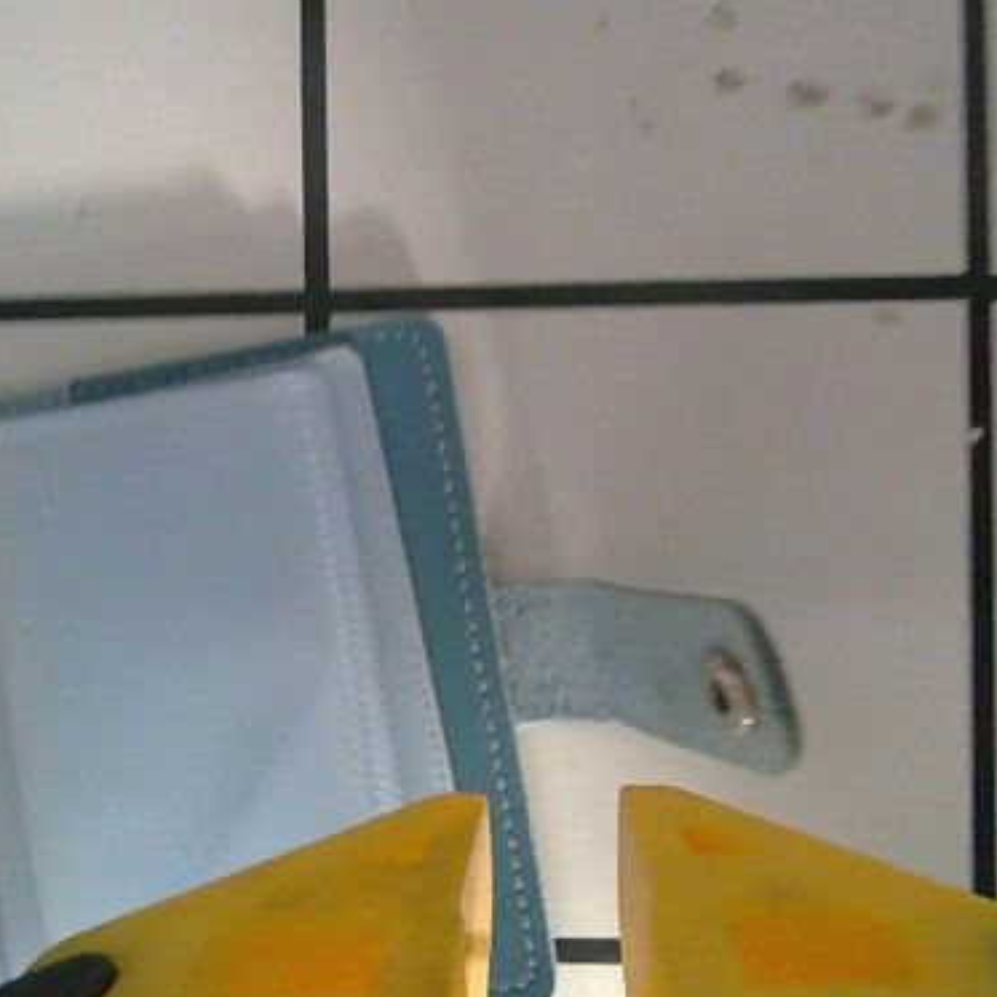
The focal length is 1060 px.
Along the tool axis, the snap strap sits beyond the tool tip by 0.059 meters.
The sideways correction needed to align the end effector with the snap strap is 0.015 meters to the right.
